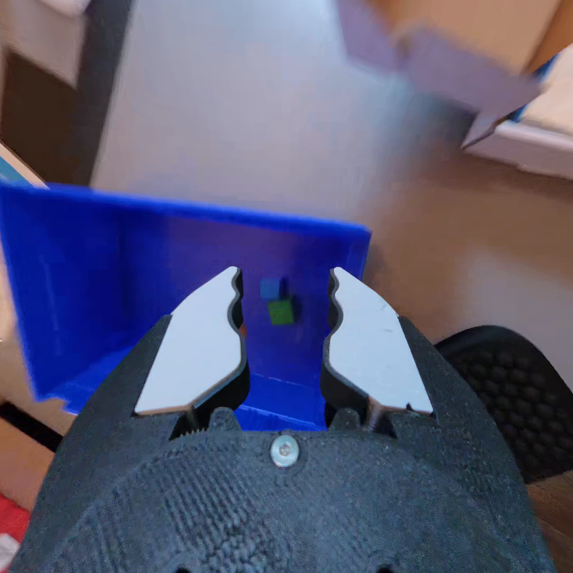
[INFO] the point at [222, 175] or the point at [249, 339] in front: point at [222, 175]
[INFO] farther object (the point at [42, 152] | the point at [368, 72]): point at [42, 152]
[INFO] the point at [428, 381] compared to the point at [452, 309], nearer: point at [428, 381]
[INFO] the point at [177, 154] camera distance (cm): 25
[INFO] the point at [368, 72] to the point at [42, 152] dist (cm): 36
